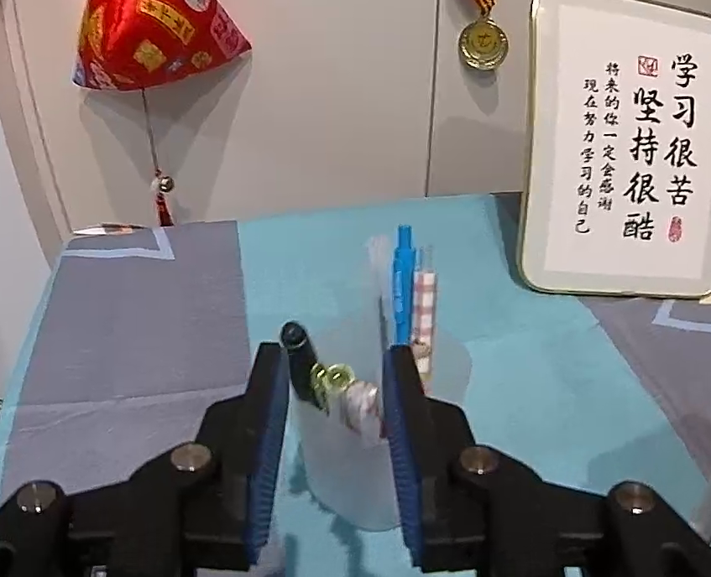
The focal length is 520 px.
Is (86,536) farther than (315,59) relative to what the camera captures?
No

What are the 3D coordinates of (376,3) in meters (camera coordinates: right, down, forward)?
(0.027, -0.333, 0.539)

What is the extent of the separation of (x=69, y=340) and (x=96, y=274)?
0.08 m

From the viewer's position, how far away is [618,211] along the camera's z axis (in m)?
0.36

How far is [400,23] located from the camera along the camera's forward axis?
0.56m

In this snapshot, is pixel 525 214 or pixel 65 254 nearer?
pixel 525 214

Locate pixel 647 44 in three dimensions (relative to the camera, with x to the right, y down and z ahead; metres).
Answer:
(0.235, -0.186, 0.326)

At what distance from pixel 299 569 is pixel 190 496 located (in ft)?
0.63

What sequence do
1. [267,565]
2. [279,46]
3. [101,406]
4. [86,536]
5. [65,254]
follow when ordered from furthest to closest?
[279,46]
[65,254]
[101,406]
[267,565]
[86,536]

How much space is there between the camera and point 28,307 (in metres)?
0.66

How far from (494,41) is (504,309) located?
38.6cm

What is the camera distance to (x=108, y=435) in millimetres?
283

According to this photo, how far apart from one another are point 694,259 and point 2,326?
0.91 metres

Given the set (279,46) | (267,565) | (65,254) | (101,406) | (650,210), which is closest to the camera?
(267,565)

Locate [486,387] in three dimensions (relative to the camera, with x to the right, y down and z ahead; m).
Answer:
(0.084, 0.065, 0.323)

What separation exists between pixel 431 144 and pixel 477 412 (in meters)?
0.46

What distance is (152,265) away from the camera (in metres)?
0.41

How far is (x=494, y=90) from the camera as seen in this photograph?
2.083 ft

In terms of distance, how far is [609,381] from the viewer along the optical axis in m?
0.32

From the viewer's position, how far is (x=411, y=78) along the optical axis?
60.9cm

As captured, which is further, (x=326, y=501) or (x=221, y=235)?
(x=221, y=235)

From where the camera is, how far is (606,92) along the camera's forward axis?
0.34 metres

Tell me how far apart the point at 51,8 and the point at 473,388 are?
599mm
